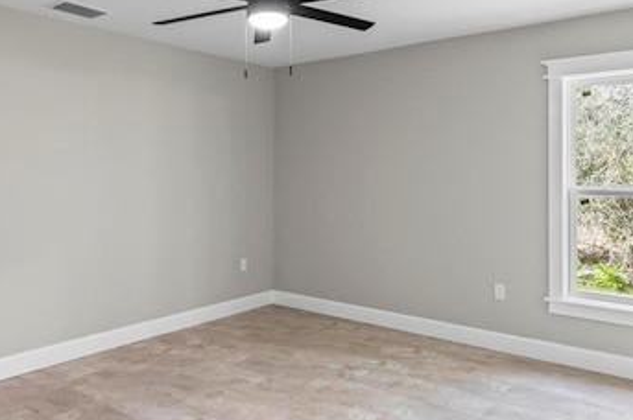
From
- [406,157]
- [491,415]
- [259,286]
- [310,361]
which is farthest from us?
[259,286]

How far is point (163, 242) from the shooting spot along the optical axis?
5.06 meters

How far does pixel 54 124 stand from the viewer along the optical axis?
13.6ft

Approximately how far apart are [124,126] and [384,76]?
7.57 ft

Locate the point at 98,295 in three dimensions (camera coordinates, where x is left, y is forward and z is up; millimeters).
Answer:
(1709, 4560, -663)

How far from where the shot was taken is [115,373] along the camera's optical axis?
4.08m

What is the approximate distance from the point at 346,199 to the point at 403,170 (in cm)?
68

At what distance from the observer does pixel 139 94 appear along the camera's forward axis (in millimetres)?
4748

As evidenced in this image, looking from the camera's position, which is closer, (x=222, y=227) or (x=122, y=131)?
(x=122, y=131)

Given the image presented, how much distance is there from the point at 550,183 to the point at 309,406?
7.81 ft

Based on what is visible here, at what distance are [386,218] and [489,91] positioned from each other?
144cm

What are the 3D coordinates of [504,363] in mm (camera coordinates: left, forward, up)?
(-1349, 4382, -1097)

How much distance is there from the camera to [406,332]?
16.9ft

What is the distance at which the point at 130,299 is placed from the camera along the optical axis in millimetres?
4800

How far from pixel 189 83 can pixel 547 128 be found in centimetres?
302

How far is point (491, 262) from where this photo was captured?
15.5 feet

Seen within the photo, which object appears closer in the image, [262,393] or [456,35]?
[262,393]

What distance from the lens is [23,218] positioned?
403 centimetres

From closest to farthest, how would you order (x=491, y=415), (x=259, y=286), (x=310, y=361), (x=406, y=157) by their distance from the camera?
1. (x=491, y=415)
2. (x=310, y=361)
3. (x=406, y=157)
4. (x=259, y=286)

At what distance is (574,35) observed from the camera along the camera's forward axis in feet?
13.8

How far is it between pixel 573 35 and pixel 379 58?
1.64 m

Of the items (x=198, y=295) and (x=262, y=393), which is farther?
(x=198, y=295)

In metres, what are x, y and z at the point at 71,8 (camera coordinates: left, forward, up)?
(1.69, 3.83, 1.39)
